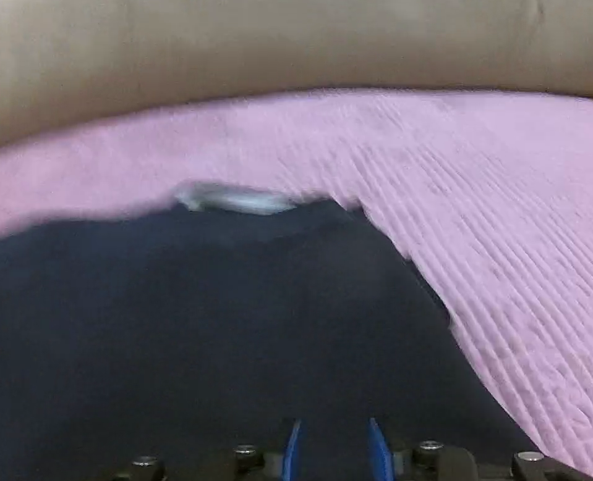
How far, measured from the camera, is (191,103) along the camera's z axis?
69.1 centimetres

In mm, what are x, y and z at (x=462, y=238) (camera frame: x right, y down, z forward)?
(136, -5, 365)

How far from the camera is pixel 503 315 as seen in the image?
0.28m

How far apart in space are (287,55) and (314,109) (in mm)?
104

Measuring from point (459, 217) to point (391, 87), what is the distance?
1.309ft

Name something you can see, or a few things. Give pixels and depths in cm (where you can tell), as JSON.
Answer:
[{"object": "headboard", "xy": [235, 8], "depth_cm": 63.8}, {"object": "garment", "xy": [110, 348]}]

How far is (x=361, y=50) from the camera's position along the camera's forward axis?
0.68 m

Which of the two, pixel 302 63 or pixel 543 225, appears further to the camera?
pixel 302 63

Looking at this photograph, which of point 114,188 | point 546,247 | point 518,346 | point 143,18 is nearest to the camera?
point 518,346

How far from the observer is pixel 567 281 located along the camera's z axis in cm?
30.8

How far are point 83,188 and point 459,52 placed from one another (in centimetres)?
60.4

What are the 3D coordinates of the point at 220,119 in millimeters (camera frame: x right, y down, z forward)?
(-110, -177, 647)

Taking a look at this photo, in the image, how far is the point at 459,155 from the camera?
1.684 ft

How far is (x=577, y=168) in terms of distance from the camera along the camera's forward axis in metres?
0.49

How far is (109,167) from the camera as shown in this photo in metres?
0.55

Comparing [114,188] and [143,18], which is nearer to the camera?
[114,188]

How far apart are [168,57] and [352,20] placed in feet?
0.93

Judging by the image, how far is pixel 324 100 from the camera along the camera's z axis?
2.246ft
